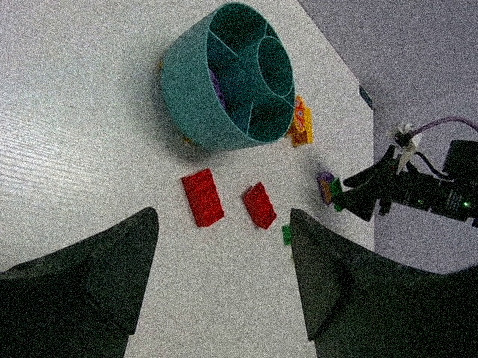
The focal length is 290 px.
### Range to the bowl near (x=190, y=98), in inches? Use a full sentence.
From the viewpoint of this photo, the bowl near (x=190, y=98) is 11.1 inches away.

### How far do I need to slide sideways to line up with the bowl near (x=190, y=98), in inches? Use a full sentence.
I need to move sideways to line up with the bowl near (x=190, y=98), and the move is 1.5 inches to the left.

